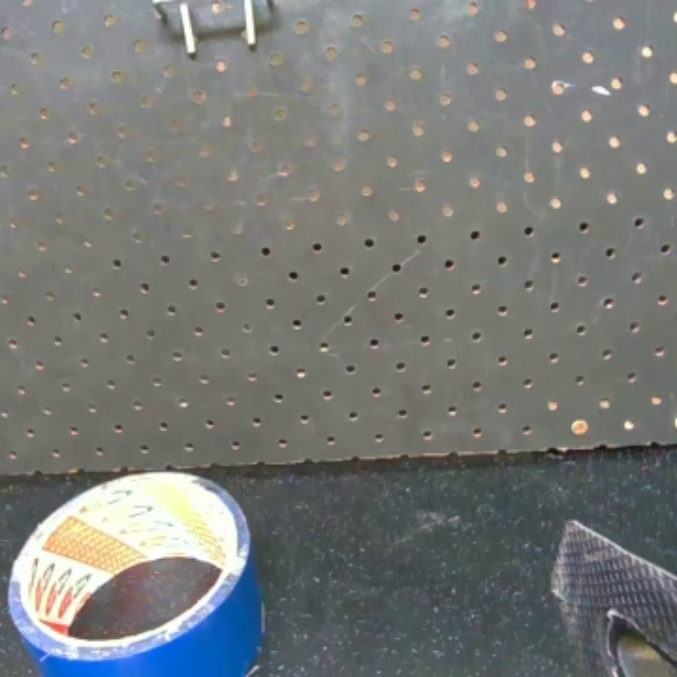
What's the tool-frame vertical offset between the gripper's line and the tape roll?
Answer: 15.7cm down
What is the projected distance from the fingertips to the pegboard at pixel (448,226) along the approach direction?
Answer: 21.9cm
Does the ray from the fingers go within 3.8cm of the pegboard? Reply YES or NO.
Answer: NO
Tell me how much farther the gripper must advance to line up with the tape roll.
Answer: 11.3cm
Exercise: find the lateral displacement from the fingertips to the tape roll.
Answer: 6.4cm to the left
